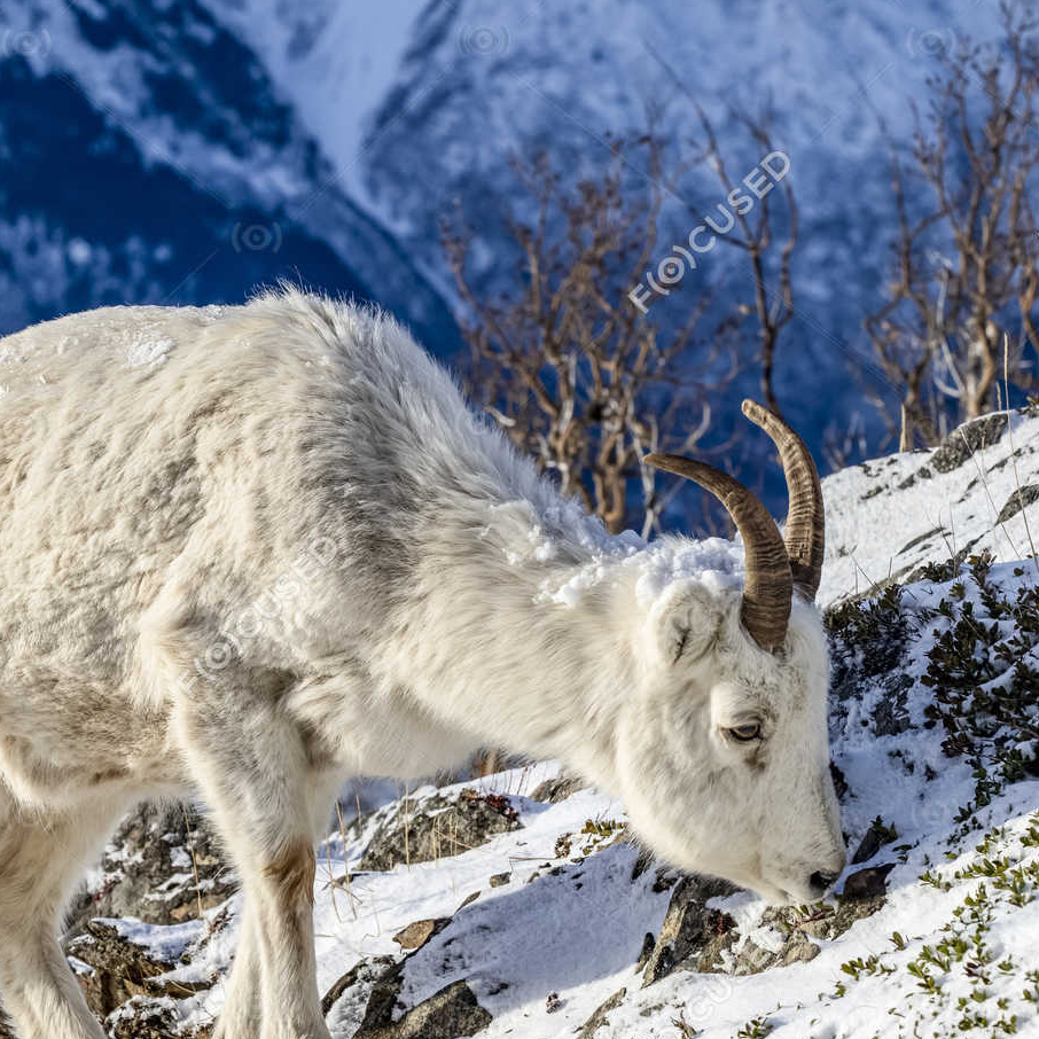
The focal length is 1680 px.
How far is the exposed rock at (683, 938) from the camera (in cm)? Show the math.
Edges: (697, 877), (647, 986)
Actual size ≈ 37.1 cm
Apparent size = √((697 − 647)² + (986 − 877)²) = 120 px
Depth = focal length × actual size ÷ apparent size = 1680 × 37.1 ÷ 120 = 519.4 cm
